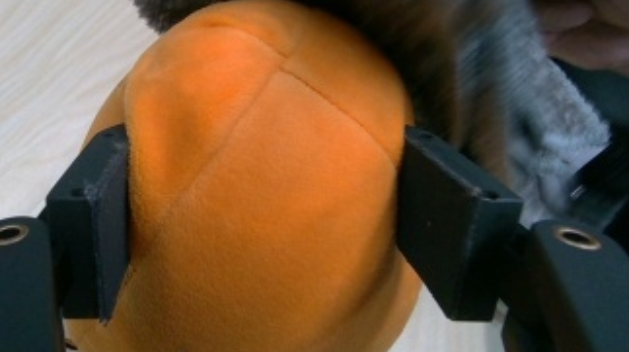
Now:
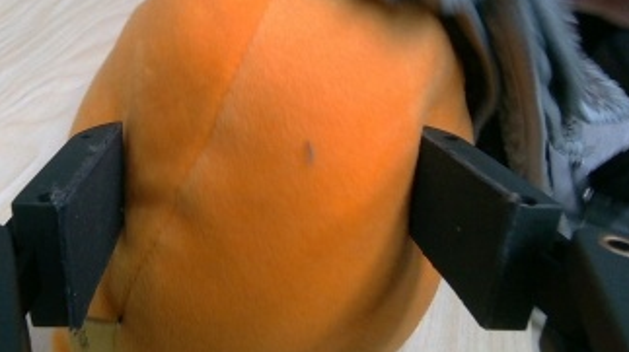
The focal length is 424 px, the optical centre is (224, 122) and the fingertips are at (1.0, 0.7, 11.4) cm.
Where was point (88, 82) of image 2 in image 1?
[91, 120]
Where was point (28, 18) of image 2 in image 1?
[35, 62]
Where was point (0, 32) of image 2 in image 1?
[11, 76]
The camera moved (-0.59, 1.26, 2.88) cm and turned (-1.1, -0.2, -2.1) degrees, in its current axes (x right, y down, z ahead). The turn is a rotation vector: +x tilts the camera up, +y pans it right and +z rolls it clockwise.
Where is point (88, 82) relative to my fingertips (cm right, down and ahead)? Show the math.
In image 1: (91, 120)
Lens distortion: small
Without the rotation = (91, 120) rotated by (1.1, 0.2, 2.1) degrees = (93, 107)
Parallax in y = 107 − 82 = 25 px
Pixels from centre = 107 − 122 = -15 px
Depth = (focal length × move down − pixels from centre × move ahead) ÷ parallax = (424 × 1.26 − (-15) × 2.88) ÷ 25 = (534.24 − (-43.2)) ÷ 25 = 577.44 ÷ 25 = 23.1 cm
Right of the camera = (x − centre x) × depth ÷ focal length = (88 − 224) × 23.1 ÷ 424 = -7.4 cm
Down from the camera = (y − centre y) × depth ÷ focal length = (82 − 122) × 23.1 ÷ 424 = -2.2 cm
From the fingertips = (right, down, depth) − fingertips = (-7.4, -2.2, 23.1) − (1.0, 0.7, 11.4) = (-8.4, -2.9, 11.7) cm
Between the fingers? no
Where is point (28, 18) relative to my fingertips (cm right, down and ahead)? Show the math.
In image 1: (35, 62)
Lens distortion: small
Without the rotation = (35, 62) rotated by (1.1, 0.2, 2.1) degrees = (39, 47)
Parallax in y = 47 − 18 = 29 px
Pixels from centre = 47 − 122 = -75 px
Depth = (focal length × move down − pixels from centre × move ahead) ÷ parallax = (424 × 1.26 − (-75) × 2.88) ÷ 29 = (534.24 − (-216)) ÷ 29 = 750.24 ÷ 29 = 25.9 cm
Right of the camera = (x − centre x) × depth ÷ focal length = (28 − 224) × 25.9 ÷ 424 = -12.0 cm
Down from the camera = (y − centre y) × depth ÷ focal length = (18 − 122) × 25.9 ÷ 424 = -6.4 cm
From the fingertips = (right, down, depth) − fingertips = (-12.0, -6.4, 25.9) − (1.0, 0.7, 11.4) = (-13.0, -7.1, 14.5) cm
Between the fingers? no
